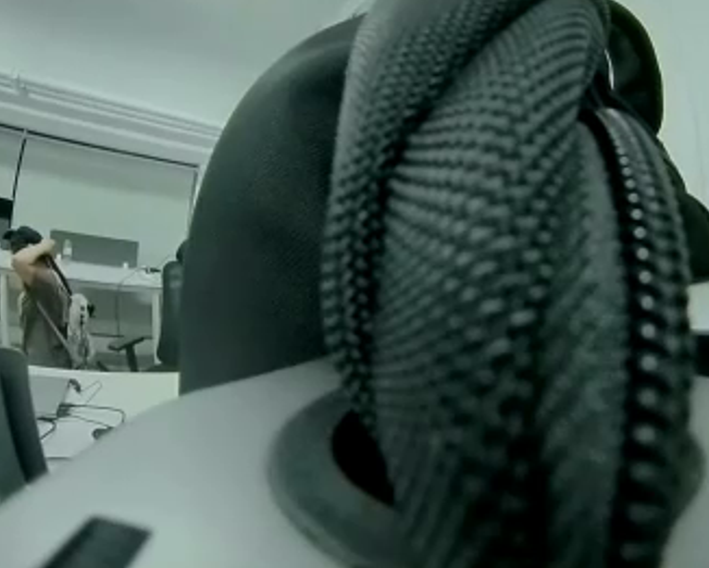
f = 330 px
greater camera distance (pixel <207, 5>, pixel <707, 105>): Pixel <207, 5>.
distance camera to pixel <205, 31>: 2.49 m.
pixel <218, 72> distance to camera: 2.67 m.
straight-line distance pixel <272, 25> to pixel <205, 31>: 0.64 m.
